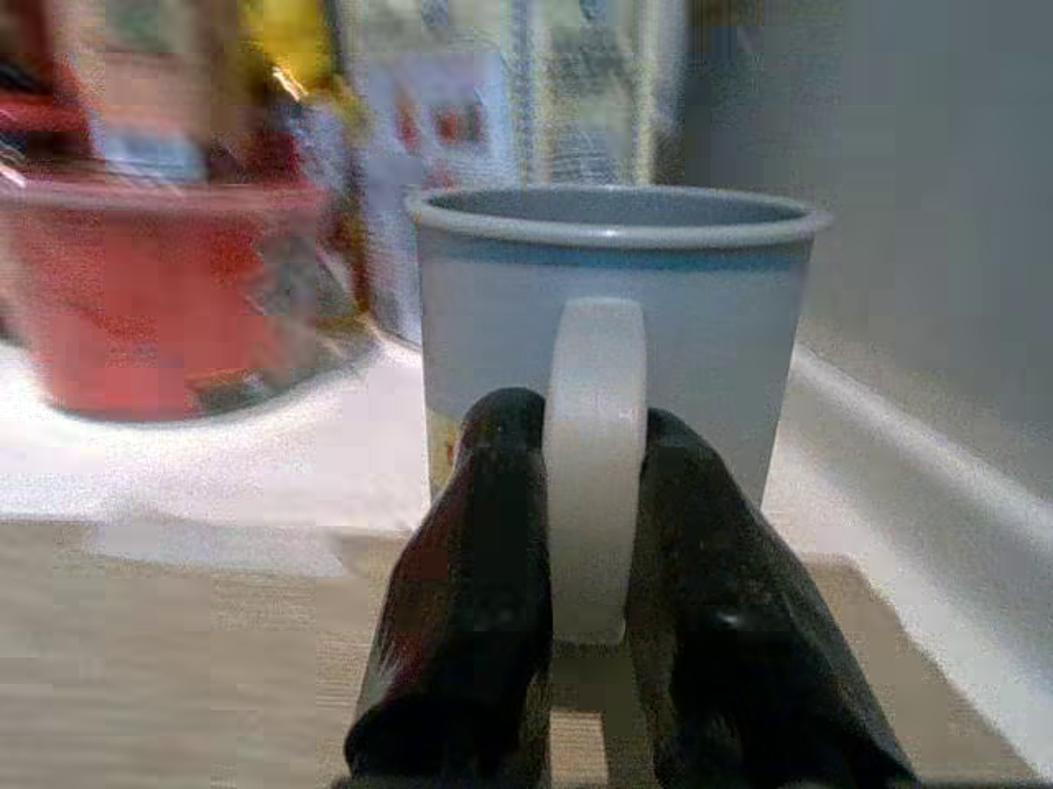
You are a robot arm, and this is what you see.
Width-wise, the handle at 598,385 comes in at 0.01 meters.
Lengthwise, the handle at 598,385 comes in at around 0.05 meters.
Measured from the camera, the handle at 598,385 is 0.08 meters away.
